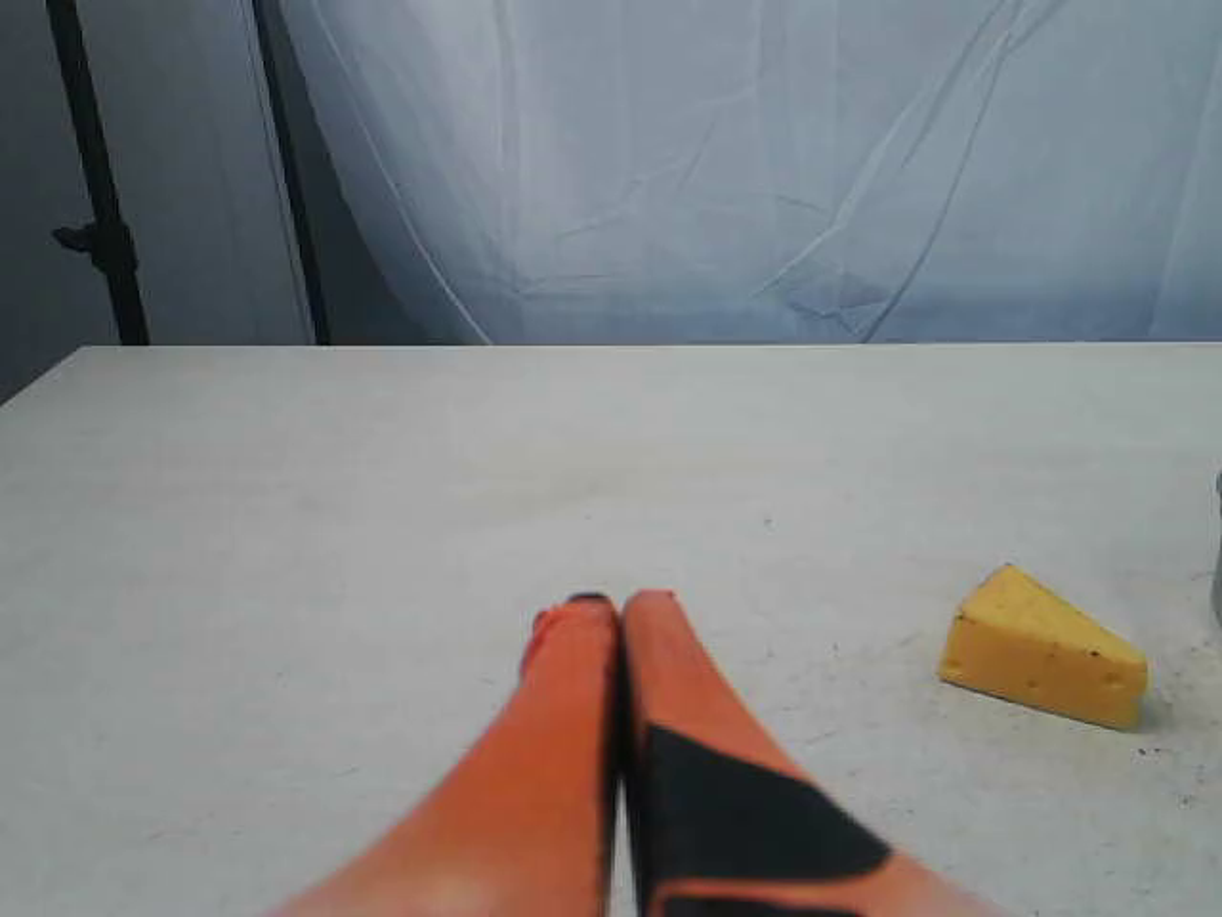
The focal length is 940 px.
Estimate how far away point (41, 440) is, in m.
0.561
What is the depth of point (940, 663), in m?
0.381
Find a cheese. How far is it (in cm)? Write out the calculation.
Pixel: (1041, 646)
Edge pixels: (1034, 708), (1066, 602)
Span in the image = √((1066 - 1034)² + (708 - 602)²) = 111 px
True span ≈ 4.3 cm
Depth = focal length · true span / span in the image = 940 · 4.3 / 111 = 36.4 cm
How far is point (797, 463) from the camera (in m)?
0.527
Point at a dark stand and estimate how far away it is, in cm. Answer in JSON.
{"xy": [94, 180], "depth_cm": 70.9}
